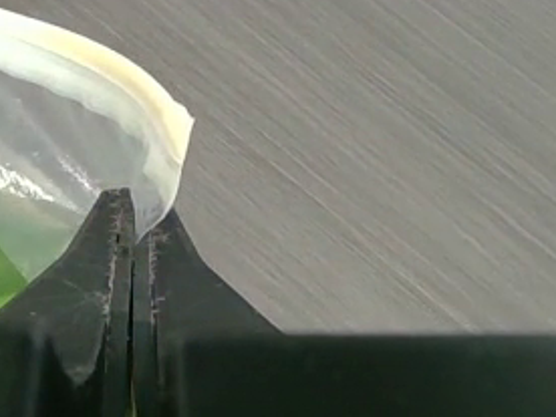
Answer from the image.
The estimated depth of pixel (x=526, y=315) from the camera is 0.51 metres.
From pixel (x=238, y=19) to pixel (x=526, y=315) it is 0.26 metres.
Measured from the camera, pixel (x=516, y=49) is 0.63 metres away.
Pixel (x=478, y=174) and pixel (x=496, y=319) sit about 0.10 metres from each other.
